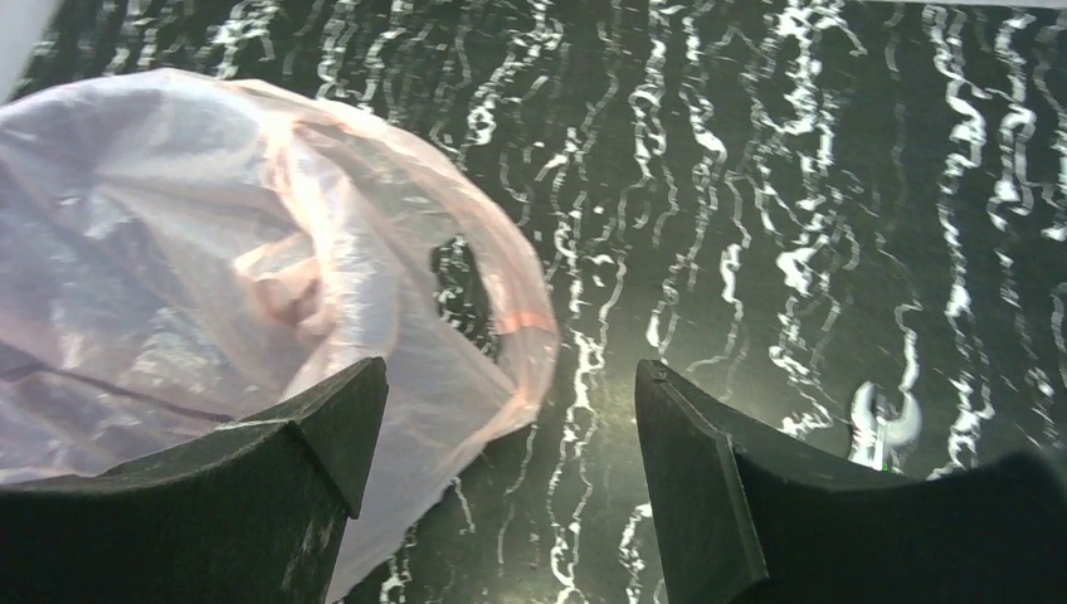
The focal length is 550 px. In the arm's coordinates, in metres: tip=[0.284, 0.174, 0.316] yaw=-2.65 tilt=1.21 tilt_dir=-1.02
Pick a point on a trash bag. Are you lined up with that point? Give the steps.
Trash bag: pixel (228, 214)
Spot straight below the gripper: (579, 453)
Gap right in the image ≈ -0.131 m
Gap up in the image ≈ 0.083 m
Image right, in the arm's axes = (cos(yaw), sin(yaw)) = (cos(-2.65), sin(-2.65)) = (-0.882, -0.472)
Image up, in the arm's axes = (-sin(yaw), cos(yaw)) = (0.472, -0.882)
Move = gap right × image right + gap up × image up = -0.131 × (-0.882, -0.472) + 0.083 × (0.472, -0.882) = (0.155, -0.011) m
New position = tip + move = (0.284, 0.174) + (0.155, -0.011) = (0.439, 0.163) m
Length of the move = √(0.155² + (-0.011)²) = 0.155 m
Lined up (within 0.02 m)? 0.155 ≥ 0.02, so no
